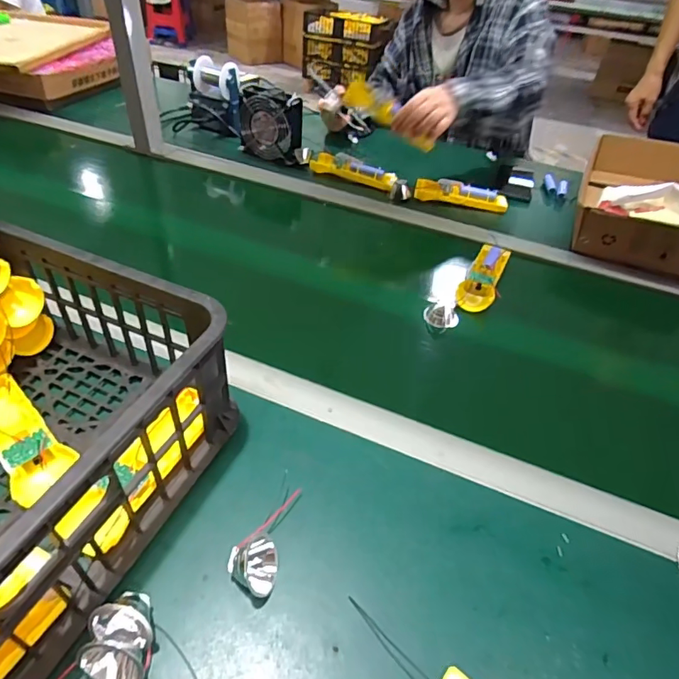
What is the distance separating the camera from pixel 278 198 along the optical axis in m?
1.040

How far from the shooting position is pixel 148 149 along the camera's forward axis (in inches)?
36.36

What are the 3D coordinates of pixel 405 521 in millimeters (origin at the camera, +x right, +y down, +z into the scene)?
(58, 160, 423)

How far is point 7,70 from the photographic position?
101.1 cm

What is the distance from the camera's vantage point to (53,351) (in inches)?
20.78

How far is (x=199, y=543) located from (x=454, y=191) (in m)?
0.703

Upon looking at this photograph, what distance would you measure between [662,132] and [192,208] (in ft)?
4.169

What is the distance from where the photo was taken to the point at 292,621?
36.2cm

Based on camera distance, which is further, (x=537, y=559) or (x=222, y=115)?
(x=222, y=115)

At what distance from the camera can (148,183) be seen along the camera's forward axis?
3.247 ft

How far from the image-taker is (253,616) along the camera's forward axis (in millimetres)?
362

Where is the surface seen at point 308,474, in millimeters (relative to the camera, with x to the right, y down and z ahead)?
(-29, 125, 447)

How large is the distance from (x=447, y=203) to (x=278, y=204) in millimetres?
378

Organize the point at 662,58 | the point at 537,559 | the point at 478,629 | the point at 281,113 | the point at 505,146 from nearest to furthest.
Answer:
the point at 478,629, the point at 537,559, the point at 281,113, the point at 505,146, the point at 662,58

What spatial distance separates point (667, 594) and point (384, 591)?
0.765 feet

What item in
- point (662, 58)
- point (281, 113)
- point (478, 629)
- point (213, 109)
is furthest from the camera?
point (662, 58)

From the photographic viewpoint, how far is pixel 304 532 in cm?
40.6

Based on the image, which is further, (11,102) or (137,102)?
(11,102)

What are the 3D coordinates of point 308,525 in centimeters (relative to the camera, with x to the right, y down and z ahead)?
(-2.7, 15.9, 41.1)

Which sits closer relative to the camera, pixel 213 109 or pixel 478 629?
pixel 478 629

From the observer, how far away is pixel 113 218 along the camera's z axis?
48.86 inches

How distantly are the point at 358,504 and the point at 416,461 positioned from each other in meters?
0.074

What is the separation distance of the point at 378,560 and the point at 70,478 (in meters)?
0.243
